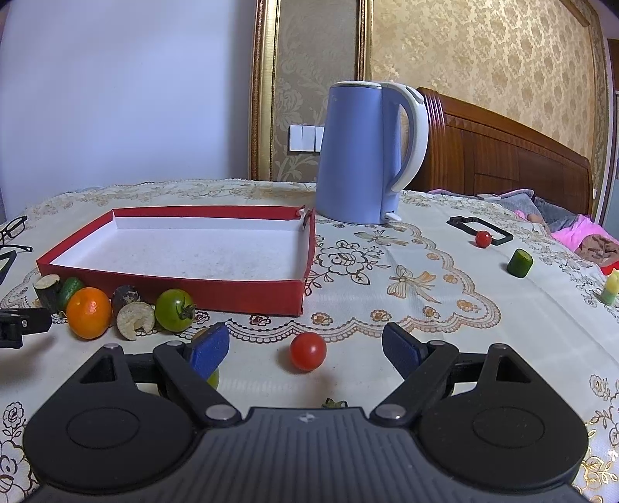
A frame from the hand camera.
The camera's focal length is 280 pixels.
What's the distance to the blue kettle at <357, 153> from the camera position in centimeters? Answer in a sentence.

The distance between the camera and the blue kettle at <357, 153> comes out to 41.4 cm.

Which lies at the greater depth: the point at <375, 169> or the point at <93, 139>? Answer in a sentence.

Out of the point at <375, 169> and the point at <93, 139>, the one further from the camera is the point at <93, 139>.

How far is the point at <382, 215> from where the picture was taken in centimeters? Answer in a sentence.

The range from the camera to the point at <382, 215> is 45.3 cm.

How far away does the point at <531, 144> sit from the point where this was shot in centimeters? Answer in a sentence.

The distance between the camera and the point at <531, 144> comes out to 109.8 cm.

